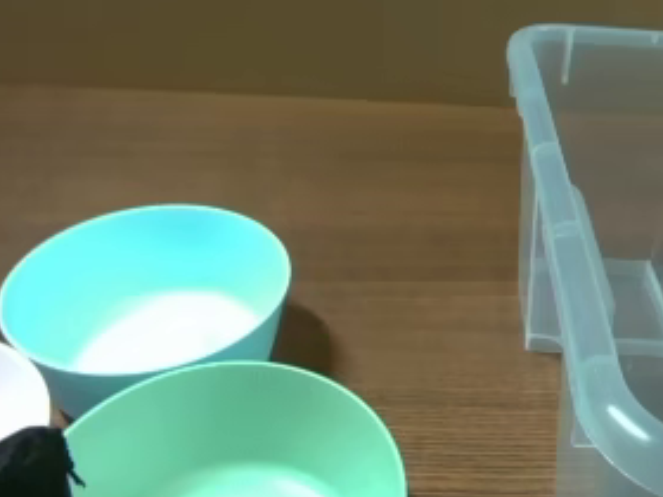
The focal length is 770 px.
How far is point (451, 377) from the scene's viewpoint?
352mm

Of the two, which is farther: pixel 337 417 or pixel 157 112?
pixel 157 112

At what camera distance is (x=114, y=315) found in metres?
0.396

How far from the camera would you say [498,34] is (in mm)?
569

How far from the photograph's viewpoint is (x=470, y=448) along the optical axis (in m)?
0.315

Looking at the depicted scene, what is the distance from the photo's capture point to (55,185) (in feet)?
1.664

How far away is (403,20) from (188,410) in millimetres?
377

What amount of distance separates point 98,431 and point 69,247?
0.126 meters

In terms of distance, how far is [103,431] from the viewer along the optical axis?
0.917 feet

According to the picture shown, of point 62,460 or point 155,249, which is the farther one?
point 155,249

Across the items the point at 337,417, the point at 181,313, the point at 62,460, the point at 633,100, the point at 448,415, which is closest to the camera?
the point at 62,460

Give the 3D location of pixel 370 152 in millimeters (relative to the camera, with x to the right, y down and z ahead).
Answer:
(28, -67, 537)

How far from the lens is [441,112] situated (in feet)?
1.946

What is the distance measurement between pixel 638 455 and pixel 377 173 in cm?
38.1

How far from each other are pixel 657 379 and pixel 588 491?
165mm

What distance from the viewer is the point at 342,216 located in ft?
1.538

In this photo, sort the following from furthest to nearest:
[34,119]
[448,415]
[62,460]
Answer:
[34,119], [448,415], [62,460]

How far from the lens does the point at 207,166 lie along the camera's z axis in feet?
1.720

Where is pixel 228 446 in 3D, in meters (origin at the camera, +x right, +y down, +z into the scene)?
(-0.037, 0.074, 0.303)

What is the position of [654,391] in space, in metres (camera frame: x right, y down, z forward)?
(0.146, 0.065, 0.335)

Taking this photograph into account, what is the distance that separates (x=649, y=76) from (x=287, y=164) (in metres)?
0.253

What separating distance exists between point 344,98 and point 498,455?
37.1cm

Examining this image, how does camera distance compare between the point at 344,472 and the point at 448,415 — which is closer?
the point at 344,472
